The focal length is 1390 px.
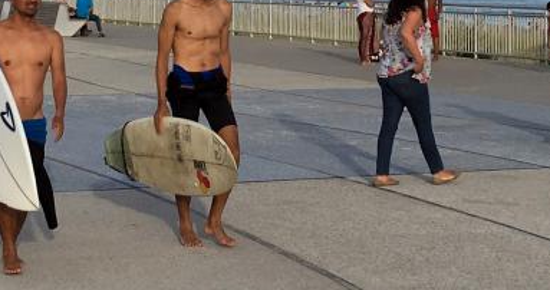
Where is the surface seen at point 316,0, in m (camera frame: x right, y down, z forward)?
(0.98, -3.39, 32.58)

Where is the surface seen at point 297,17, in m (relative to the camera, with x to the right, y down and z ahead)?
(0.55, -3.03, 33.02)

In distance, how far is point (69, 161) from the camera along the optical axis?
40.3 feet

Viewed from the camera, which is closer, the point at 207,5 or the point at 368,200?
the point at 207,5

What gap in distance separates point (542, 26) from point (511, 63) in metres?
0.90

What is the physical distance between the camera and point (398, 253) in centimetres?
829

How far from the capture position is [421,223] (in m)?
9.29

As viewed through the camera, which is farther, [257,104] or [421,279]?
[257,104]

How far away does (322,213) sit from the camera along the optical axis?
9700 mm

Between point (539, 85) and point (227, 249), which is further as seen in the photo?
point (539, 85)

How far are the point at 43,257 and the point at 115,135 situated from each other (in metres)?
0.99

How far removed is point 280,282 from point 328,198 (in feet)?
9.33

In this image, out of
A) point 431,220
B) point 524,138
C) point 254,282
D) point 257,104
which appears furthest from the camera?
point 257,104

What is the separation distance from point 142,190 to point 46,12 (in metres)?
23.9

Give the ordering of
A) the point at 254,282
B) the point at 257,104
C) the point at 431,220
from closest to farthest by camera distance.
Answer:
the point at 254,282
the point at 431,220
the point at 257,104

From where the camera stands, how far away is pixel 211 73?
8.64 m

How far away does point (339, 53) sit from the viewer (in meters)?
28.2

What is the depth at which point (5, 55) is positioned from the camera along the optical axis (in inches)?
310

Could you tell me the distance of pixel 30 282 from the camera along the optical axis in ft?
24.8

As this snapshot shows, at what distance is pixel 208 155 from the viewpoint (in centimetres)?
823

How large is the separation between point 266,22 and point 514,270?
2720 cm

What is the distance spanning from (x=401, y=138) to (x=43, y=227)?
5623 millimetres

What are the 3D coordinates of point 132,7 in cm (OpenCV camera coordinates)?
(-429, -414, 4193)
